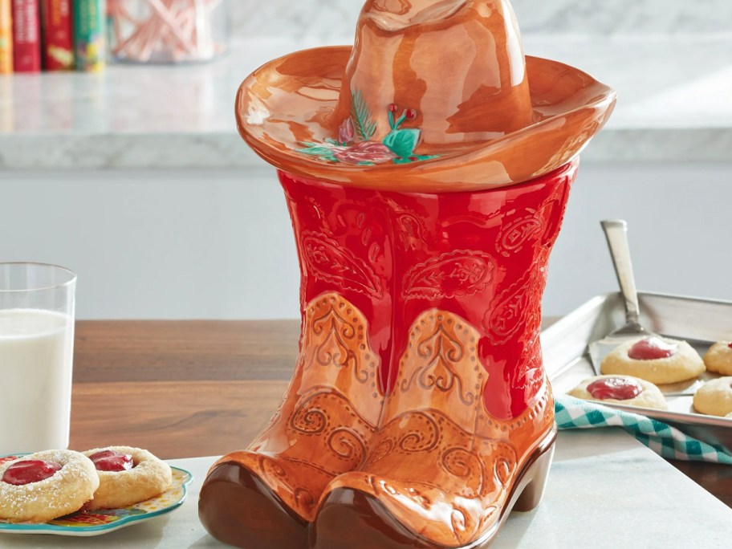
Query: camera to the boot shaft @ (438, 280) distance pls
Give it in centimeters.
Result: 80.4cm
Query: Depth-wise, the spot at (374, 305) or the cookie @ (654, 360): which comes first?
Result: The spot at (374, 305)
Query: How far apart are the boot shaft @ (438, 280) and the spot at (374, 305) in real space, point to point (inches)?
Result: 1.6in
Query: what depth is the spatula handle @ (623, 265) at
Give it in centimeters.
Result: 123.5cm
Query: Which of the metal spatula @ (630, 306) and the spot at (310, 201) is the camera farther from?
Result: The metal spatula @ (630, 306)
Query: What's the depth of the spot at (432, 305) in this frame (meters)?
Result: 0.809m
